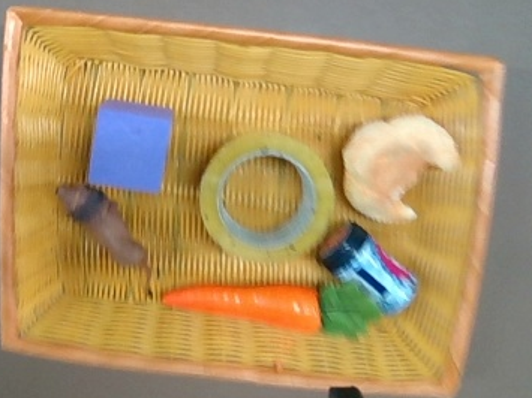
Relative to the yellow tray seen at 72,307, which way is the tape in the photo: right or left?
[1] left [2] right
[2] right
Tell me whether the tape needs to go down or up in the image to reach the yellow tray seen at 72,307.
[1] down [2] up
[1] down
